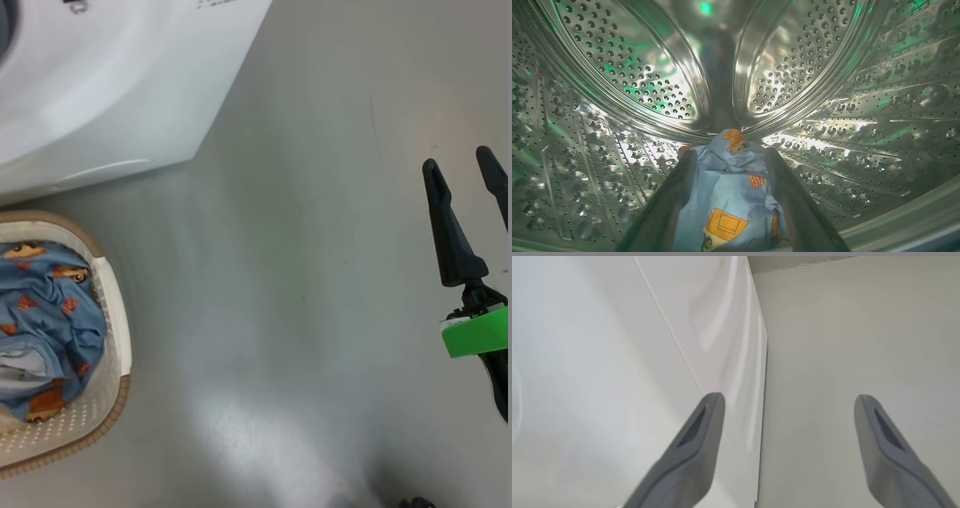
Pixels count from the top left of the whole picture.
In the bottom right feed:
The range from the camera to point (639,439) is 285 mm.
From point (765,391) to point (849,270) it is 469 mm.
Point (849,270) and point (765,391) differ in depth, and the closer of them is point (765,391).
